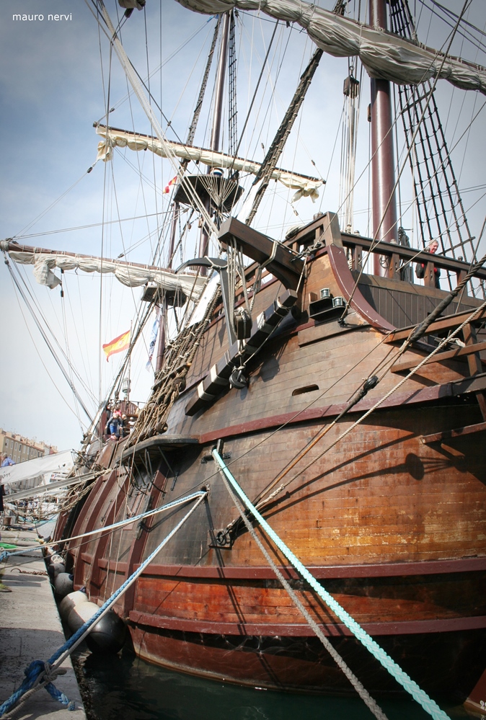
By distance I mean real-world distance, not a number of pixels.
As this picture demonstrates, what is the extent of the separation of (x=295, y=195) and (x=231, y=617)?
63.0 feet

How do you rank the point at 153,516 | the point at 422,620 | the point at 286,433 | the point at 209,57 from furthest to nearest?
the point at 209,57
the point at 153,516
the point at 286,433
the point at 422,620

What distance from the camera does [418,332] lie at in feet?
15.1

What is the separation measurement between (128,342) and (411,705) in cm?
1909

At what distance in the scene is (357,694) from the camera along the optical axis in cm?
481

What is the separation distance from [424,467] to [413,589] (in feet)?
3.55

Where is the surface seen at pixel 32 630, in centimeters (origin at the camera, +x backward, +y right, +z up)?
(-537, -226, -291)

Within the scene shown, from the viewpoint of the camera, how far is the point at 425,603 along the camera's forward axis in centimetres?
445

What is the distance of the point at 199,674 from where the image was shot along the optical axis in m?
5.46

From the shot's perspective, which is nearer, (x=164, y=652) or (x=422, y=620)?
(x=422, y=620)

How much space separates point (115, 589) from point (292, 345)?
475 cm

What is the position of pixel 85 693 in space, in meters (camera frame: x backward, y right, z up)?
(-5.18, -1.63, -3.45)

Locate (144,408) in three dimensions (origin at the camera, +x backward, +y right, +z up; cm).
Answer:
(-973, -191, -94)

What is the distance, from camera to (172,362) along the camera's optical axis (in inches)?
379

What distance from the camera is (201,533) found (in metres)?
5.95

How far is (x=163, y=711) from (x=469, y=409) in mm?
4052

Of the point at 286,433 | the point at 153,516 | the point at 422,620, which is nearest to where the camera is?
the point at 422,620

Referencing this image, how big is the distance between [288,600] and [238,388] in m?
2.62

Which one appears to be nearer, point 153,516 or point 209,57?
point 153,516

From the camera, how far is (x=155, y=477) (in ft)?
24.6

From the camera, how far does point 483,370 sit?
4.75 metres

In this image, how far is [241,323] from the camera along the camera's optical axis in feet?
20.3

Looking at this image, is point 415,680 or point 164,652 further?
point 164,652
